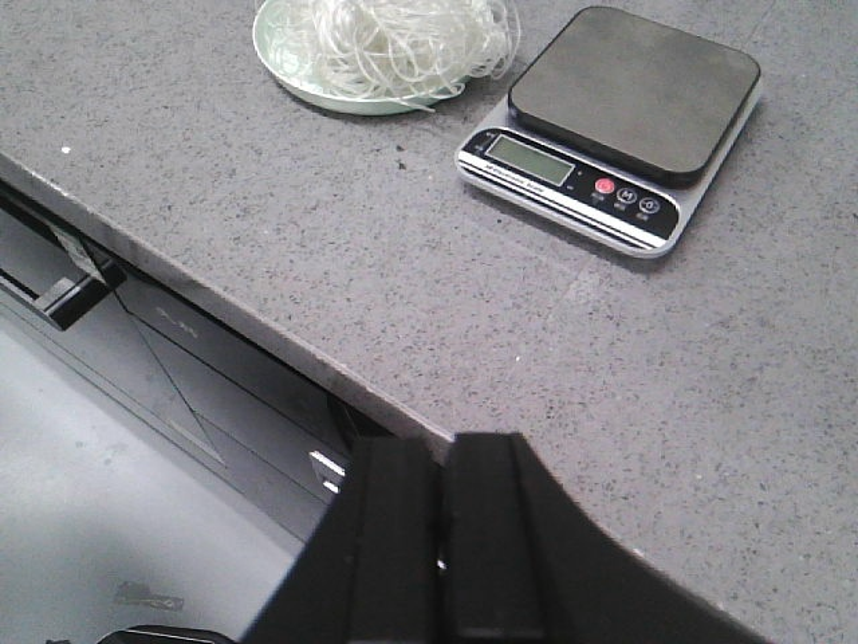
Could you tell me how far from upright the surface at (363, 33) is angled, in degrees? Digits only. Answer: 45
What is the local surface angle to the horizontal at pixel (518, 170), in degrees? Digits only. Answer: 3
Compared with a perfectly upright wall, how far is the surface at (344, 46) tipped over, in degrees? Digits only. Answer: 31
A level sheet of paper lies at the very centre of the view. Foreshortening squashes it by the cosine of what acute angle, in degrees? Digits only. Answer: 34
